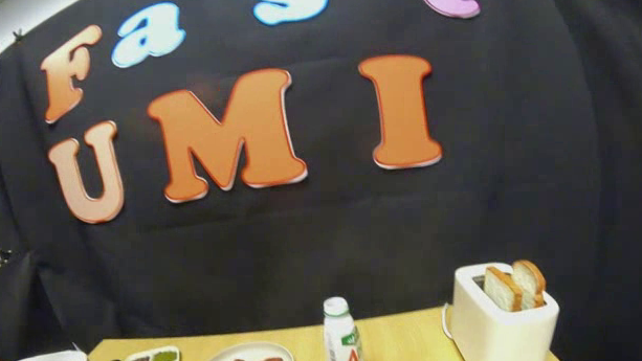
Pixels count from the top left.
The surface at x=514, y=51 and the surface at x=198, y=248 are 103.2 cm apart.
Out of the surface at x=307, y=334 and the surface at x=98, y=254, the one further from the camera is the surface at x=98, y=254.
From the viewpoint of this photo, the surface at x=255, y=337 is 71.2 cm away.
The straight-line distance between the surface at x=255, y=337 and the surface at x=507, y=245 is 69.8 cm.
